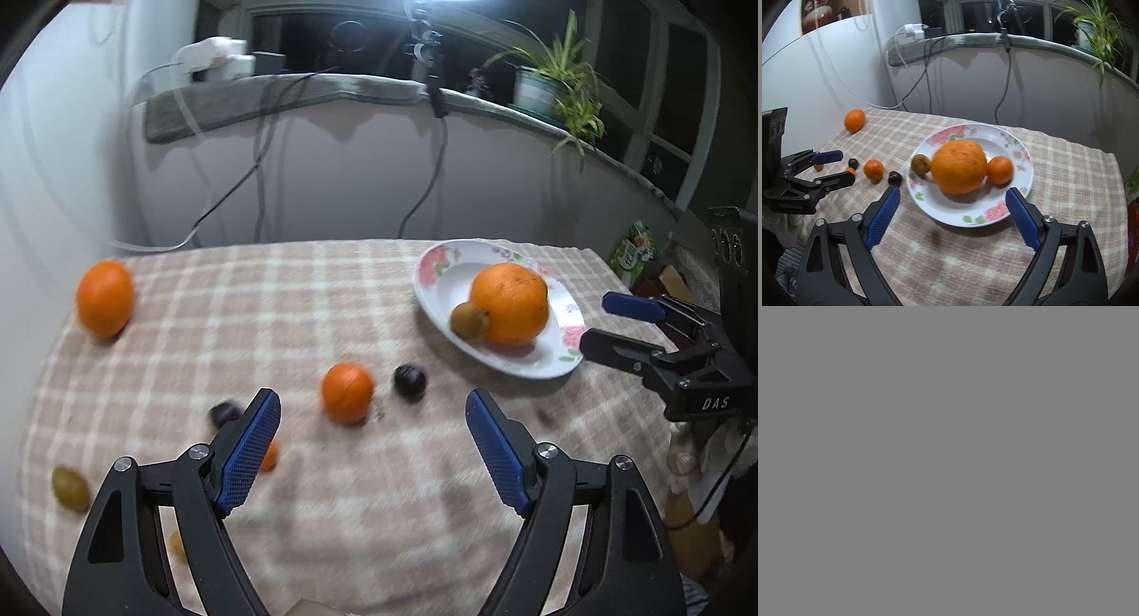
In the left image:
From where the camera is, is the dark plum at (x=410, y=382) the more distant one compared to point (x=568, y=250)? True or false?
Answer:
false
Using depth, how far is point (x=568, y=250) from the dark plum at (x=410, y=382)? (Unit: m)
Answer:
0.420
Depth of point (x=260, y=274) from the viewer? (Unit: m)
Answer:
0.270
Which one's further back, point (x=441, y=338) or point (x=285, y=515)?
Answer:
point (x=441, y=338)
